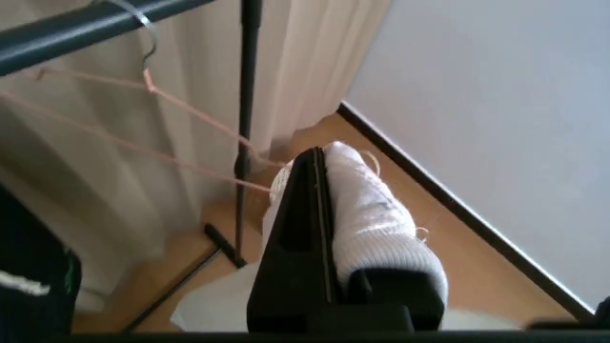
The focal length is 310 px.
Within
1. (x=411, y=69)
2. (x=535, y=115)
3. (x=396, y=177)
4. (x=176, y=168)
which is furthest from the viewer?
(x=396, y=177)

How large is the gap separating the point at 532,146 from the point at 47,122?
1454mm

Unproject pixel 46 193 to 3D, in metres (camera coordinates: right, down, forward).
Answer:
(-0.541, 0.054, 0.657)

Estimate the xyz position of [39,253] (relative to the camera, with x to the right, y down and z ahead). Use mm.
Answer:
(-444, 144, 524)

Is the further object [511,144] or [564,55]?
[511,144]

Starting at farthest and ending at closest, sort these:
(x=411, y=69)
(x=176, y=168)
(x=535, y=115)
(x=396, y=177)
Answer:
(x=396, y=177) > (x=411, y=69) > (x=535, y=115) > (x=176, y=168)

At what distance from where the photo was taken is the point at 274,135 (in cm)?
140.9

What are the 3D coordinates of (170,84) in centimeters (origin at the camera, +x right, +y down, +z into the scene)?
(-29.7, -19.0, 70.3)

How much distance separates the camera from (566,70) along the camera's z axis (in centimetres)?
98.7

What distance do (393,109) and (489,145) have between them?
0.452m

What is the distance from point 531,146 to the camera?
1.186 m

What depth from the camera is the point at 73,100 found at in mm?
570

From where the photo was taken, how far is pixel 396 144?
164.5 cm

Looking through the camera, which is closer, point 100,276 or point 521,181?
point 100,276

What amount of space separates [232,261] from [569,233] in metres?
1.400

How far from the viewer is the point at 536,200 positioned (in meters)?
1.300

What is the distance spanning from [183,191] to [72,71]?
1.711 ft

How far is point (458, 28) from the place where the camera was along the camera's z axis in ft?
3.685

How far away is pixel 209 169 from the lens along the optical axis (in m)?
1.165

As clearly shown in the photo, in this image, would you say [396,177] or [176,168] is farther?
[396,177]

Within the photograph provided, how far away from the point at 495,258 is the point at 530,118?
2.513ft

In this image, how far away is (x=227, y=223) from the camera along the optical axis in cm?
138.7

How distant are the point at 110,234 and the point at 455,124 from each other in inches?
53.26
